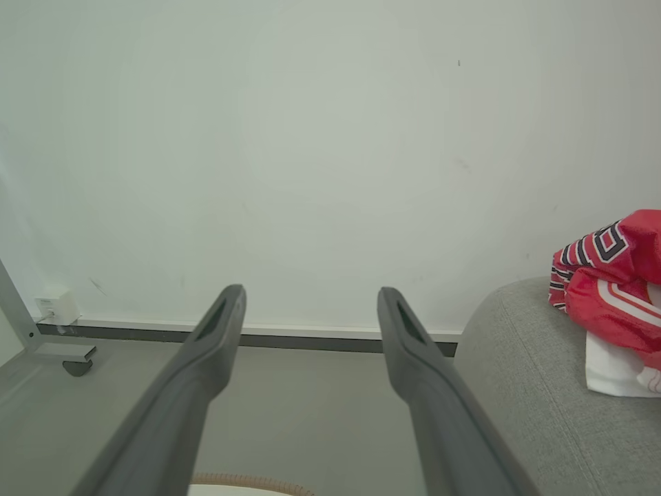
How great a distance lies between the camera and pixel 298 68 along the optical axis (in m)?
0.592

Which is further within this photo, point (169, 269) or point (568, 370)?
point (169, 269)

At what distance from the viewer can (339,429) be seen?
628 mm

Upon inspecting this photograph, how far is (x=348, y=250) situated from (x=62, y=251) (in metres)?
0.747

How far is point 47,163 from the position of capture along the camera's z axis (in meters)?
0.740

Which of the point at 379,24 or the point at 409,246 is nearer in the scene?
the point at 379,24

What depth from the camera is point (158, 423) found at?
0.061m

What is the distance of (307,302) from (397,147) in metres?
0.387

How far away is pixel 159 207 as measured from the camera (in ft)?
2.428

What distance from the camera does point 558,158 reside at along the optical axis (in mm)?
586

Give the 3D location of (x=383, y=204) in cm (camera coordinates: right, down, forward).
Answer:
(10.2, -8.3, 66.5)

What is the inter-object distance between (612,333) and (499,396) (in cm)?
11.7

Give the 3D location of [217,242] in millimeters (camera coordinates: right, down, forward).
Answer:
(-255, -13, 754)

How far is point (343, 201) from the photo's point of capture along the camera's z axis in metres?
0.674

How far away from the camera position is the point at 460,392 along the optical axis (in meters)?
0.071

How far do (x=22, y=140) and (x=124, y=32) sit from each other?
14.61 inches

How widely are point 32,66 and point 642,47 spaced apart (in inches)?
42.28

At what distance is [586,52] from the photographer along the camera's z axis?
1.712ft

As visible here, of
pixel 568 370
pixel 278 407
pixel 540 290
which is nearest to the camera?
pixel 568 370

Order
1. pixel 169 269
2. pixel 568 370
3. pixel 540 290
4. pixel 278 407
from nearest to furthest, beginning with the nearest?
1. pixel 568 370
2. pixel 540 290
3. pixel 278 407
4. pixel 169 269

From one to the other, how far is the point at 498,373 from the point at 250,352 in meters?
0.643

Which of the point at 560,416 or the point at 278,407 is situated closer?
the point at 560,416

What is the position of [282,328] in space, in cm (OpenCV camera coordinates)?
(-11.9, 20.1, 81.9)
